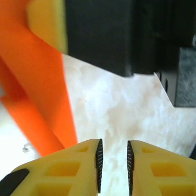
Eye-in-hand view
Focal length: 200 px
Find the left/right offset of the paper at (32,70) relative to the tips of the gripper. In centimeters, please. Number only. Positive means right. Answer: -5.2
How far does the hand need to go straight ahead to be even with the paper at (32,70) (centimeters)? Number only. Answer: 4.3
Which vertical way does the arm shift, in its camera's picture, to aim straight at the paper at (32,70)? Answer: up
